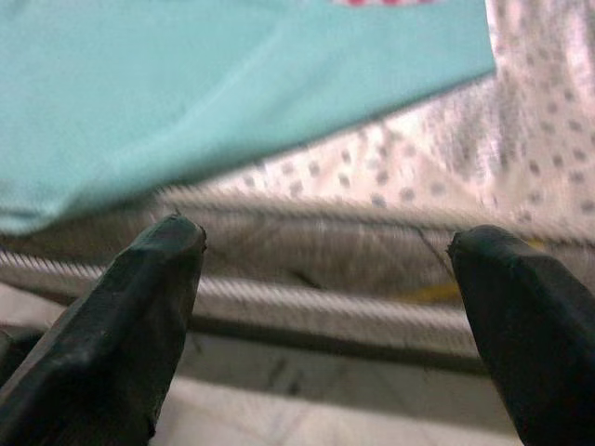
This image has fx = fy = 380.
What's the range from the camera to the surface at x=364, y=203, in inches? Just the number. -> 8.2
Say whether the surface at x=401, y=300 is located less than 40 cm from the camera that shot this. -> yes
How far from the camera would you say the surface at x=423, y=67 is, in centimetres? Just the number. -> 25.5
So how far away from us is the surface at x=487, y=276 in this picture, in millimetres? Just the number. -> 83
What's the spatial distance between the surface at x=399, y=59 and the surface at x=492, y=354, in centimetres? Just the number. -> 22.8
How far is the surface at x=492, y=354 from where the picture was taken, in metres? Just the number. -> 0.082
